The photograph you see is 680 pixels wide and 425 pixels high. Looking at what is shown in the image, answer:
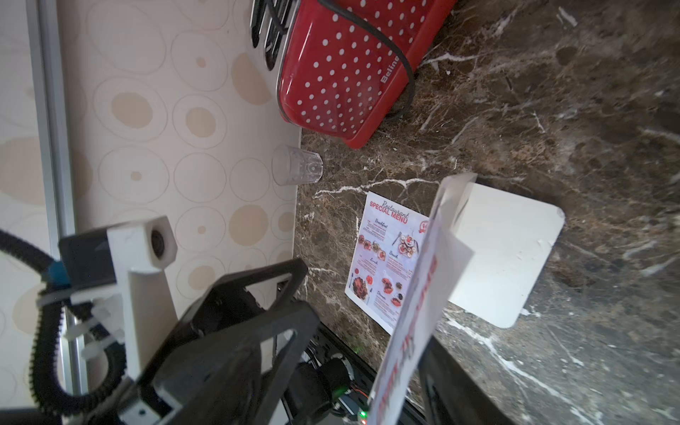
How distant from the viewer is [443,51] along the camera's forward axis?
331 millimetres

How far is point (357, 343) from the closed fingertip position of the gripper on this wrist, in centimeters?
43.7

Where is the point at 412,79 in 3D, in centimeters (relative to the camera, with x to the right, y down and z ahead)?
(9.7, -16.3, 31.5)

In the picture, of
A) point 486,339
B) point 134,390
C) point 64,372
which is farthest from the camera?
point 64,372

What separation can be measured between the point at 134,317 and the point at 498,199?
0.339m

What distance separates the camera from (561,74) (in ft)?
0.804

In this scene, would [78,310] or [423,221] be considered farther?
[423,221]

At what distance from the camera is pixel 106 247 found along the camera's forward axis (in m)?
0.137

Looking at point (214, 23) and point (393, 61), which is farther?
point (214, 23)

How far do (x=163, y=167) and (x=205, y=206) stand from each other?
0.111 m

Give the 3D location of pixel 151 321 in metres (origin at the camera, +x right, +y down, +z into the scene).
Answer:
(-0.121, 0.066, 0.153)

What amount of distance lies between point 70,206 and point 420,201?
0.567 metres

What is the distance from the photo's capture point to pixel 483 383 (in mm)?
311

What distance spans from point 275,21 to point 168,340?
1.008ft

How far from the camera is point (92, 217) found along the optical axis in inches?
16.87

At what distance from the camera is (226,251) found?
1.981 ft

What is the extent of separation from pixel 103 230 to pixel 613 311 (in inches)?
16.32

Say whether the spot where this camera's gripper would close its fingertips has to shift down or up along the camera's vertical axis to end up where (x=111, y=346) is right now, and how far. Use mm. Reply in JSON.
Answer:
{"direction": "down", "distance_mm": 30}

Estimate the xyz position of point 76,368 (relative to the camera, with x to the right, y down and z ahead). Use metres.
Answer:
(-0.465, 0.260, 0.421)

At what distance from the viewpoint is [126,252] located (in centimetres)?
13.9

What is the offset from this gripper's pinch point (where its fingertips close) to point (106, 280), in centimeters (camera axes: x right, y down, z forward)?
(-13.6, -1.3, 4.3)

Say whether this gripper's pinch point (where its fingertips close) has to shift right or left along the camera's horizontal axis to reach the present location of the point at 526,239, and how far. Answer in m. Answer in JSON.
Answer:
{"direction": "right", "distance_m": 0.207}

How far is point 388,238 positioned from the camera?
41.1cm

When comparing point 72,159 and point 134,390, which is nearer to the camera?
point 134,390

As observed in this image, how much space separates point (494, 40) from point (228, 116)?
51.1cm

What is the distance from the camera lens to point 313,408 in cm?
40.7

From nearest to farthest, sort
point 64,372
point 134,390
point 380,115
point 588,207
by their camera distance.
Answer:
point 134,390, point 588,207, point 380,115, point 64,372
